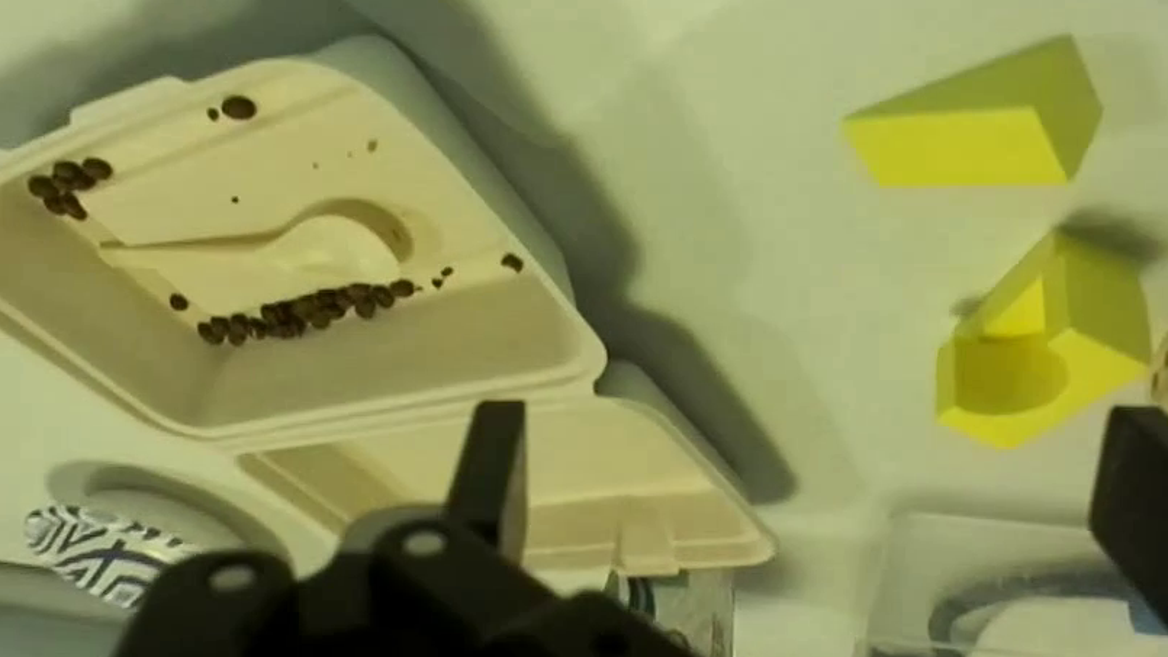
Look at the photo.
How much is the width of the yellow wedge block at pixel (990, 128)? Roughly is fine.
3 cm

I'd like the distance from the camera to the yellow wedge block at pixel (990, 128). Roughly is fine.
28 cm

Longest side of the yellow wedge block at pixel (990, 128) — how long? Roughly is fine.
6 cm

